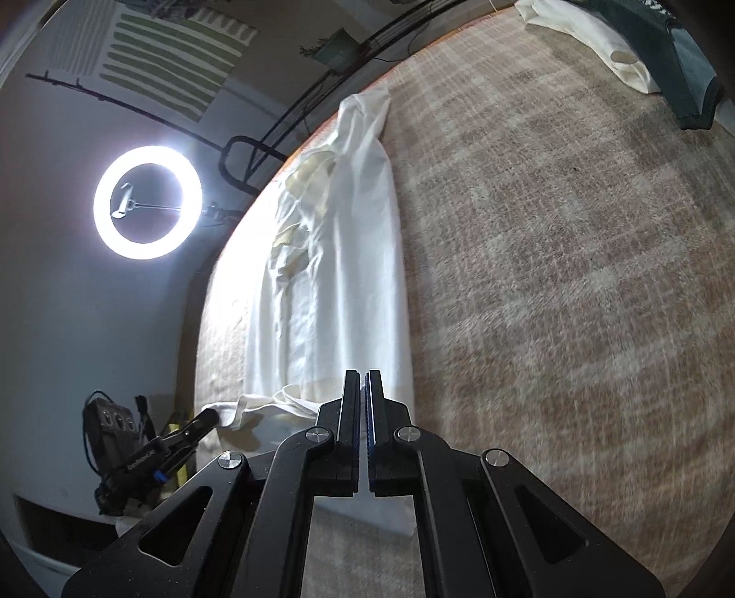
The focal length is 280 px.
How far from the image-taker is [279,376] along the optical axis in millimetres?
247

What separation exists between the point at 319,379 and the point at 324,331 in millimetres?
37

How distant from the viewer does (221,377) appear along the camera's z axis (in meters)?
0.40

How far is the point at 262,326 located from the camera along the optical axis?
0.30m

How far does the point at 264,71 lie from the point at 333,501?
4.756 ft

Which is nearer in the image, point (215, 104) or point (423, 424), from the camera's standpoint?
point (423, 424)

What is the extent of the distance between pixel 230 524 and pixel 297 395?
168 millimetres

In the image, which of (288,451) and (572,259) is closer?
(288,451)

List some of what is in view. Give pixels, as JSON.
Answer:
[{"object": "ring light", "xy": [147, 201]}]

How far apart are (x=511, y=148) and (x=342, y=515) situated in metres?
0.27

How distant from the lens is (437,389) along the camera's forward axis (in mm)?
144

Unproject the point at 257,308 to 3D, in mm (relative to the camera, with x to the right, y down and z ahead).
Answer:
(-125, 3, 319)

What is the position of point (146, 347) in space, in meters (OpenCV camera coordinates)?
(-1.874, 0.355, 1.899)

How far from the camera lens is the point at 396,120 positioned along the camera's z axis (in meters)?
0.24

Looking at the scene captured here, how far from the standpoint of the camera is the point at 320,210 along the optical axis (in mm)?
250

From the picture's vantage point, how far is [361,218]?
0.22 meters

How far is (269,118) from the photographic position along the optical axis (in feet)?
3.72

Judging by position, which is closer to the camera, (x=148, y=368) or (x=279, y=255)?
(x=279, y=255)
